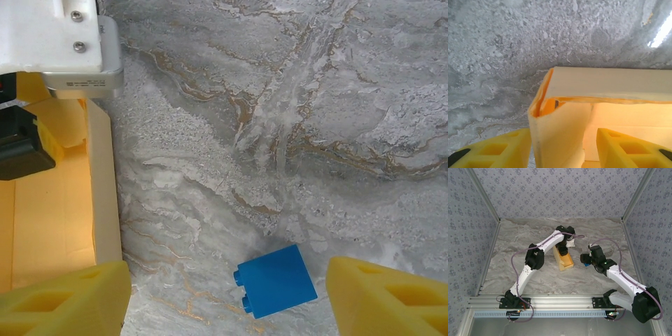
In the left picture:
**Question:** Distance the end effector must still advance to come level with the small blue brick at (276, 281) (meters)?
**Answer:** 0.047 meters

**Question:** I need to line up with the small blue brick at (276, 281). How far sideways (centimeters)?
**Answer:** 3.0 centimeters right

